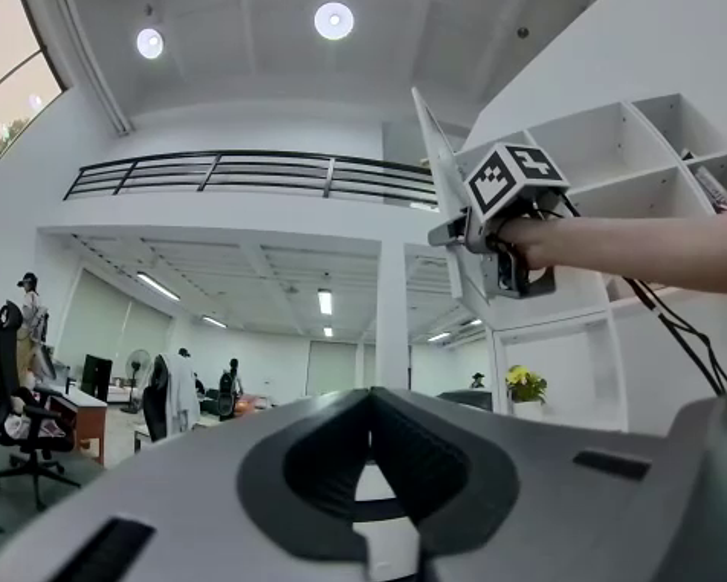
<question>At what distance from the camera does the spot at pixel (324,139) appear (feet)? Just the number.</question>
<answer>9.7</answer>
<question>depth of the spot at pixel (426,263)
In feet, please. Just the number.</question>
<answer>9.6</answer>
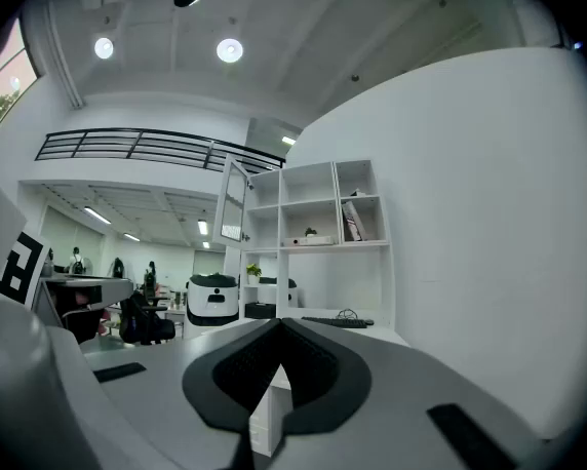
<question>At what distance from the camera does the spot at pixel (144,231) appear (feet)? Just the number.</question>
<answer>13.8</answer>
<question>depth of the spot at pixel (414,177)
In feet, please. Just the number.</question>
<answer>3.1</answer>
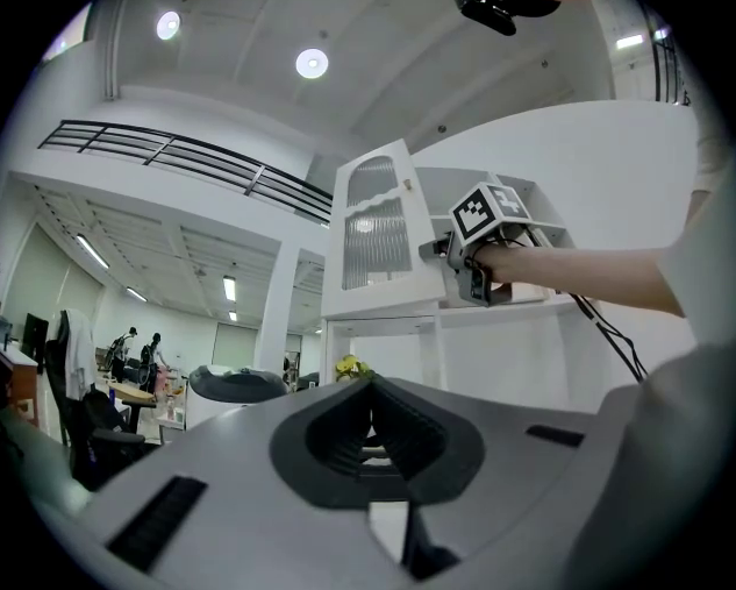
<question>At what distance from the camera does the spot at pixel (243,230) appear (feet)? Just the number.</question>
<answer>5.2</answer>
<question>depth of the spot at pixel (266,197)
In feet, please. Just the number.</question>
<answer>6.6</answer>
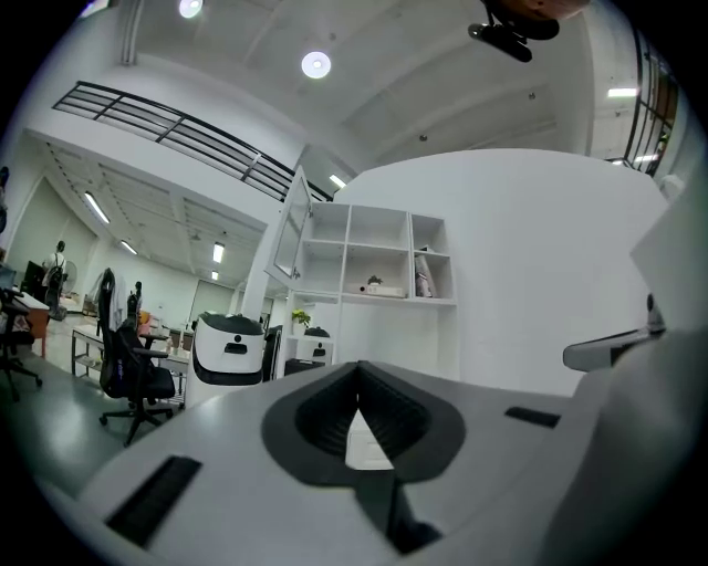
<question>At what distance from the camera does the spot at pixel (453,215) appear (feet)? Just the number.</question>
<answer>4.3</answer>
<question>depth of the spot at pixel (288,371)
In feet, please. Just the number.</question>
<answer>2.7</answer>
